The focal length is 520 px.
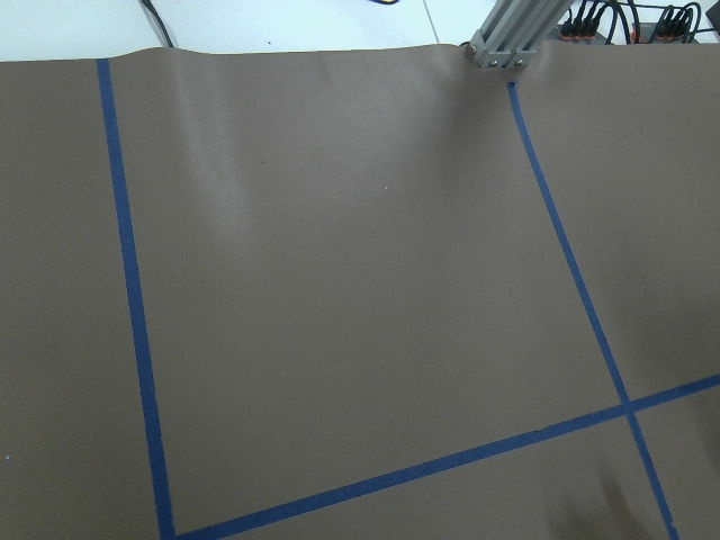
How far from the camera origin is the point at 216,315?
16.27 inches

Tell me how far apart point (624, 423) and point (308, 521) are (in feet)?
0.97

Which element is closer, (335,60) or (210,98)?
(210,98)

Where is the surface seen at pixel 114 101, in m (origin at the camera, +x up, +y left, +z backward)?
(0.146, 0.210, -0.446)

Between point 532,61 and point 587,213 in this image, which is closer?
point 587,213

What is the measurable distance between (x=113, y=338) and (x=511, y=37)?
1.510 feet

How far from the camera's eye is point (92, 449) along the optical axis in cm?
36.4

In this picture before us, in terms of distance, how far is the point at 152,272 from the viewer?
41.1 cm

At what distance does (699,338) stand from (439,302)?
0.28m

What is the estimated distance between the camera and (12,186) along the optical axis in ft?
1.33

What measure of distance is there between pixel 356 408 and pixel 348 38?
18.73 inches

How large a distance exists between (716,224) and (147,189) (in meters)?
0.59

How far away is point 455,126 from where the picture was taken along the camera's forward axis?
530 millimetres

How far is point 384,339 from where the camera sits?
0.44 m

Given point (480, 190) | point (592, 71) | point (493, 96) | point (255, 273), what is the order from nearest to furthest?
point (255, 273), point (480, 190), point (493, 96), point (592, 71)

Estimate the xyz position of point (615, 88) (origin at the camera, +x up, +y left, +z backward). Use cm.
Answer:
(21.4, -29.8, -60.6)

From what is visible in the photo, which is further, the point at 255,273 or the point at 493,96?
the point at 493,96

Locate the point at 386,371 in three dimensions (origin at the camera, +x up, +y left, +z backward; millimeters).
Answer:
(-83, -22, -434)

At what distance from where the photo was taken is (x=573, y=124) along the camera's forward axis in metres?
0.57

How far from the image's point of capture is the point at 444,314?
463 millimetres

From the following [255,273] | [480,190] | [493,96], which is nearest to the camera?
[255,273]

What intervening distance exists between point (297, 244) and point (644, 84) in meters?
0.47

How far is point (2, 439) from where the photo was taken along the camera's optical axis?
352 mm
